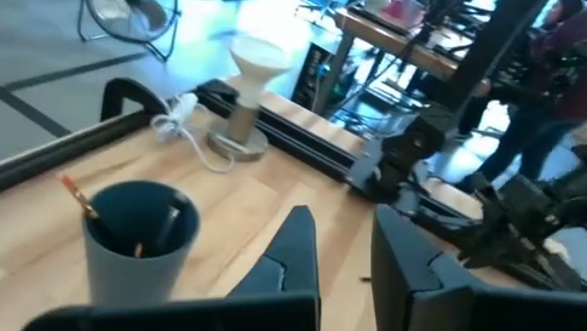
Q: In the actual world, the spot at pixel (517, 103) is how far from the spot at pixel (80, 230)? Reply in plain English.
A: Measured in 3D, the distance from the spot at pixel (517, 103) to the spot at pixel (80, 230) is 184.9cm.
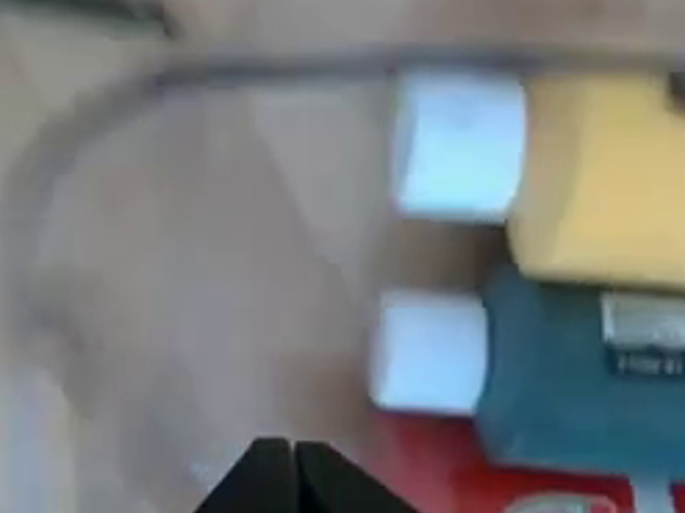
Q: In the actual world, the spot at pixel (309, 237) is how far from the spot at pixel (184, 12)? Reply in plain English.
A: Measured in 3D, the distance from the spot at pixel (309, 237) to the spot at pixel (184, 12) is 6.3cm.
